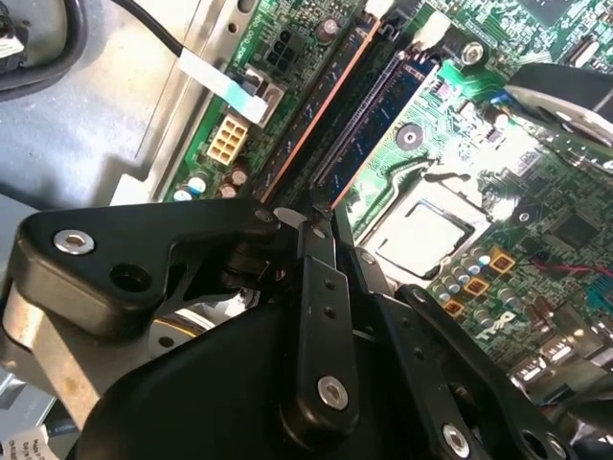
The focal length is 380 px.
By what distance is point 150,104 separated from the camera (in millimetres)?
174

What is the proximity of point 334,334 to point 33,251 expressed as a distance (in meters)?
0.06

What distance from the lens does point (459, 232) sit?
0.19 metres

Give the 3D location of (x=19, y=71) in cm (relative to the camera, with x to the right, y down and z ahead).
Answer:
(-11.8, -6.5, 15.5)

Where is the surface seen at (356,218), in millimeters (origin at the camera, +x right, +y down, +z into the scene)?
(25, -6, 186)

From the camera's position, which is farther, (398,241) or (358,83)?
(398,241)

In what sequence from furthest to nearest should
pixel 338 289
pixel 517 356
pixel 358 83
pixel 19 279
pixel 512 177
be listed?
pixel 517 356
pixel 512 177
pixel 358 83
pixel 338 289
pixel 19 279

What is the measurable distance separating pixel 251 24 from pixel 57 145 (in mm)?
113

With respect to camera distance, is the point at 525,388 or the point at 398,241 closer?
the point at 398,241

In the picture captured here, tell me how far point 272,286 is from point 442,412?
57 mm

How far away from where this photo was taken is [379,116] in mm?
152

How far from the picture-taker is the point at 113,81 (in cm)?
16.9

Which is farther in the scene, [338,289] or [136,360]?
[338,289]

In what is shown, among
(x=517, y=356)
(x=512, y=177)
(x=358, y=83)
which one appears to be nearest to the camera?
(x=358, y=83)

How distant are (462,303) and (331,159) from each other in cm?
11.4

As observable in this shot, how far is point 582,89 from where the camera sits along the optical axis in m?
0.10

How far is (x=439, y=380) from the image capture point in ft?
0.25

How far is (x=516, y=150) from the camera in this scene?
0.559 ft

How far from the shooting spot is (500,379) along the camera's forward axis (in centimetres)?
9.2

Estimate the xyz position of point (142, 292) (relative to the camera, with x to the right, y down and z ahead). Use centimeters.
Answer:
(-2.9, 1.1, 6.8)

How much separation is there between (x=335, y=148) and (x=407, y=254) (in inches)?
2.73

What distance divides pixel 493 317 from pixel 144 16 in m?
0.23

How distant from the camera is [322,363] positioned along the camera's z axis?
2.67 inches
